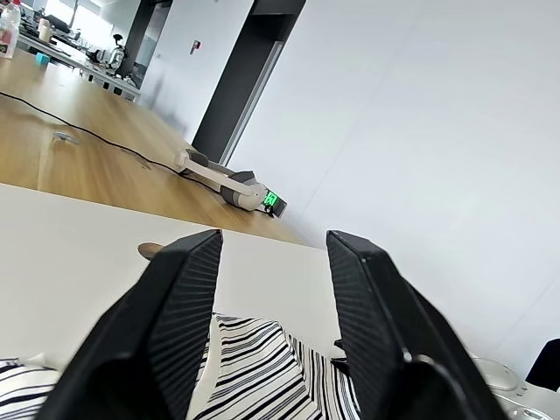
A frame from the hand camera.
Question: By what amount is the spot at (230, 312) deeper than the spot at (332, 404)? Give it in millimetres.
Answer: 55

Question: how far is the shirt @ (262, 367) from the spot at (101, 178) in real life
Give it in millimetres.
Answer: 458

Question: Compared with the spot at (397, 276), is the shirt @ (262, 367) farther from the camera?
Answer: Yep.

Question: Work out how far the spot at (252, 381) is from the camera's viewpoint. Give it in millimetres.
Answer: 257

